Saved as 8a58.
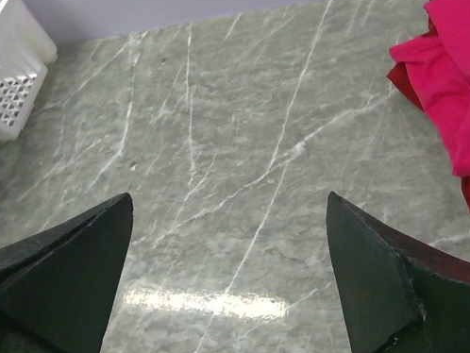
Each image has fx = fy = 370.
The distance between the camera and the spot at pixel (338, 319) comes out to 357mm.
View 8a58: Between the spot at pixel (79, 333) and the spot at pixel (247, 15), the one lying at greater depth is the spot at pixel (247, 15).
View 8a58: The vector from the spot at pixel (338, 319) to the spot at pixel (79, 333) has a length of 303mm.
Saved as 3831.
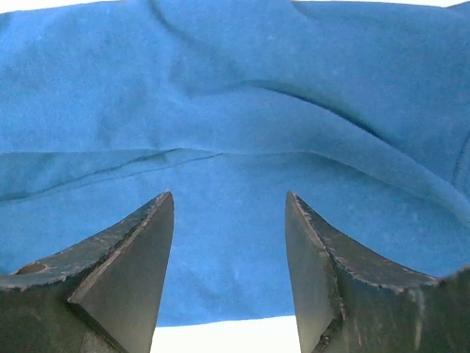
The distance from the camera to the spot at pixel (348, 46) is 186mm.
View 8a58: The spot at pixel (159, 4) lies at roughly 621mm from the camera.
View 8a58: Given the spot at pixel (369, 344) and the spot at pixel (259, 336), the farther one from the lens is the spot at pixel (259, 336).
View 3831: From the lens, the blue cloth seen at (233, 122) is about 207mm away.
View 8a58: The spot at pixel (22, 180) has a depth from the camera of 584mm.
